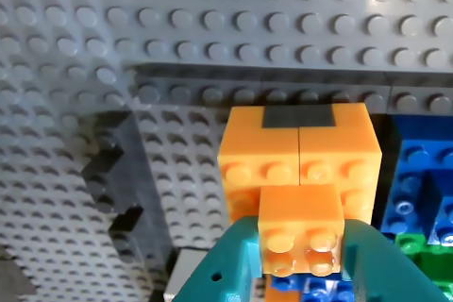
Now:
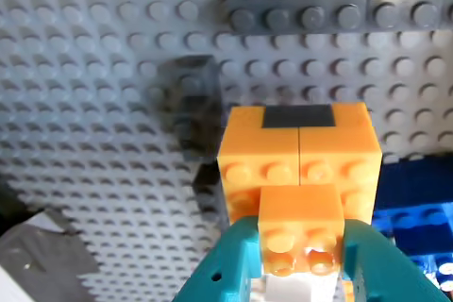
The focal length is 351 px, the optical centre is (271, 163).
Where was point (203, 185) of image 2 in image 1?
[119, 231]
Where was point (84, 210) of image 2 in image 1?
[18, 239]
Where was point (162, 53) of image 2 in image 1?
[84, 108]
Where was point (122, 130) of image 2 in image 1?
[49, 171]
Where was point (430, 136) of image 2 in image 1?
hidden
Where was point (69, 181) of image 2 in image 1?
[1, 213]
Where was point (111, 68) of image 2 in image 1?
[35, 118]
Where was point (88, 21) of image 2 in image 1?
[11, 77]
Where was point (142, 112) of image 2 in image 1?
[68, 158]
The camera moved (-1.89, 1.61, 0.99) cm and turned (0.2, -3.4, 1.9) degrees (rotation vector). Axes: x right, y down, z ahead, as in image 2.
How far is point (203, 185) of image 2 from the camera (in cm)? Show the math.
Match in image 1: (119, 231)
Lens distortion: small
With the camera's turn undone = (119, 231) rotated by (-0.2, 3.4, -1.9) degrees = (145, 235)
Parallax in x = 145 - 203 = -58 px
Pixels from centre = 145 - 271 = -126 px
Depth = (focal length * move right - pixels from centre * move ahead) / parallax = (351 * (-1.89) - (-126) * 0.99) / (-58) = (-663.39 - (-124.74)) / (-58) = -538.65 / (-58) = 9.3 cm
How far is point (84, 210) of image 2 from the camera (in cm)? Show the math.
Match in image 1: (18, 239)
Lens distortion: too large to triangulate
Depth by eye ≈ 14.3 cm
